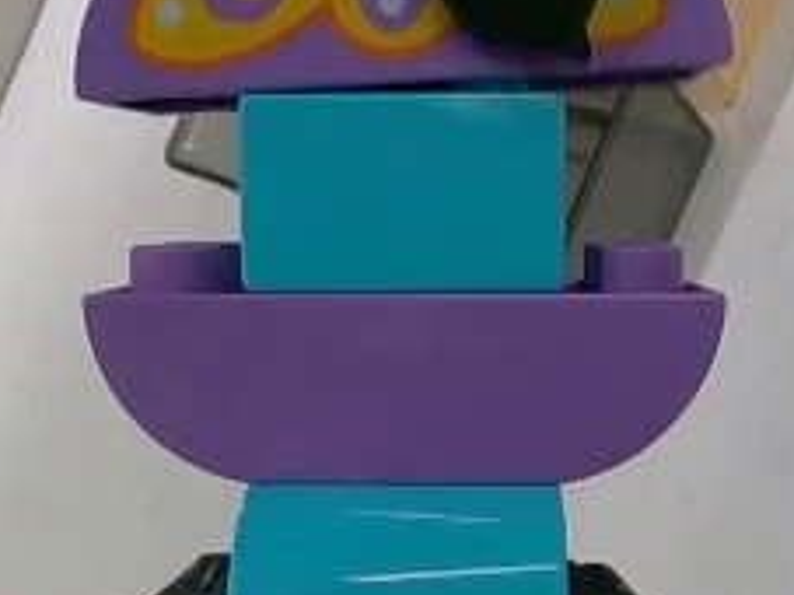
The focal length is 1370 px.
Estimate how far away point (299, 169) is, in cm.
13.5
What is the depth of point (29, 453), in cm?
55.4
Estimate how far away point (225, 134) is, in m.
0.46
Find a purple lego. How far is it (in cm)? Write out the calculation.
Location: (271, 386)
Edges: (103, 364), (708, 364)
Apparent size = 708 - 103 = 605 px
True size ≈ 6.1 cm
Depth = focal length * true size / apparent size = 1370 * 6.1 / 605 = 13.8 cm
